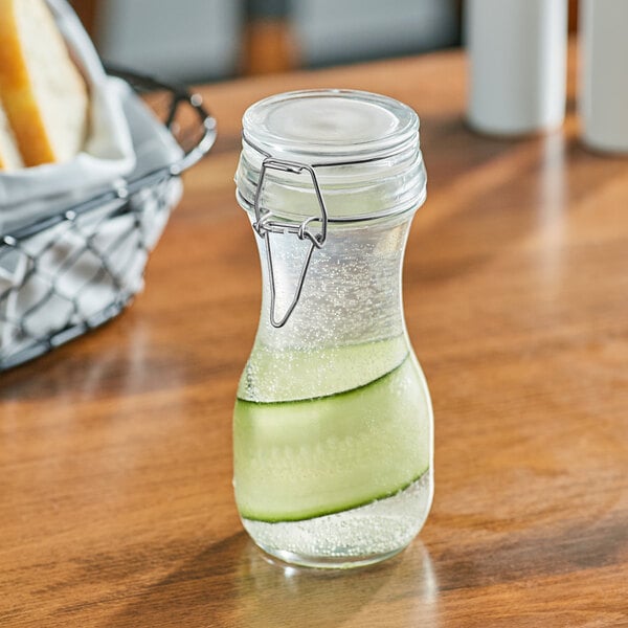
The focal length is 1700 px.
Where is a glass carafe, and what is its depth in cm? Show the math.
Position in the image: (330, 333)
Endpoints: (330, 90), (334, 563)
Span in the image = √((334 − 330)² + (563 − 90)²) = 473 px
Actual span ≈ 15.9 cm
Distance from the camera = focal length × actual span / span in the image = 1700 × 15.9 / 473 = 57.1 cm
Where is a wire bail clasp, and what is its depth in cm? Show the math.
Position in the image: (287, 227)
Endpoints: (283, 326), (289, 162)
Span in the image = √((289 − 283)² + (326 − 162)²) = 164 px
Actual span ≈ 5.2 cm
Distance from the camera = focal length × actual span / span in the image = 1700 × 5.2 / 164 = 53.9 cm
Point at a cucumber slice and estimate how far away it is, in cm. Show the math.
Position in the image: (332, 448)
Endpoints: (233, 481), (430, 412)
Span in the image = √((430 − 233)² + (481 − 412)²) = 209 px
Actual span ≈ 7.1 cm
Distance from the camera = focal length × actual span / span in the image = 1700 × 7.1 / 209 = 57.8 cm
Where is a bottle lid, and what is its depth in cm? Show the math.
Position in the image: (332, 156)
Endpoints: (242, 152), (422, 158)
Span in the image = √((422 − 242)² + (158 − 152)²) = 180 px
Actual span ≈ 5.8 cm
Distance from the camera = focal length × actual span / span in the image = 1700 × 5.8 / 180 = 54.8 cm
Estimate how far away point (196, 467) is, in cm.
67.5
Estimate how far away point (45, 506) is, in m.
0.653
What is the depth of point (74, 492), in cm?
66.1
